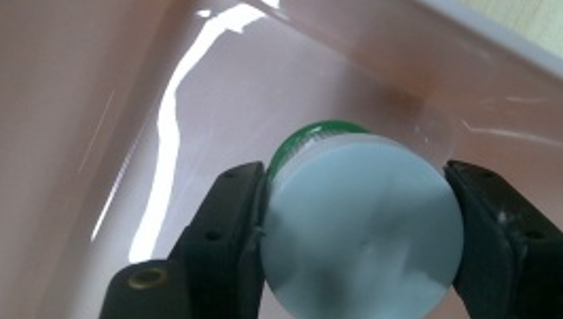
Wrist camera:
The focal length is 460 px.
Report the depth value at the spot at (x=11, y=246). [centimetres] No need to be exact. Seen from the camera, the spot at (x=11, y=246) lies at a depth of 22 centimetres.
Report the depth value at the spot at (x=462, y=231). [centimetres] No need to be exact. Seen from the camera, the spot at (x=462, y=231) lies at a depth of 9 centimetres.
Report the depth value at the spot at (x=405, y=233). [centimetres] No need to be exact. Seen from the camera, the spot at (x=405, y=233) lies at a depth of 9 centimetres.
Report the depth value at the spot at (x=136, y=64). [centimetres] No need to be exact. Seen from the camera, the spot at (x=136, y=64) lies at a depth of 21 centimetres.
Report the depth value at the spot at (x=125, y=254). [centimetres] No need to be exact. Seen from the camera, the spot at (x=125, y=254) lies at a depth of 22 centimetres.
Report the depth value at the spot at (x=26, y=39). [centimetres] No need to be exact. Seen from the camera, the spot at (x=26, y=39) lies at a depth of 20 centimetres.
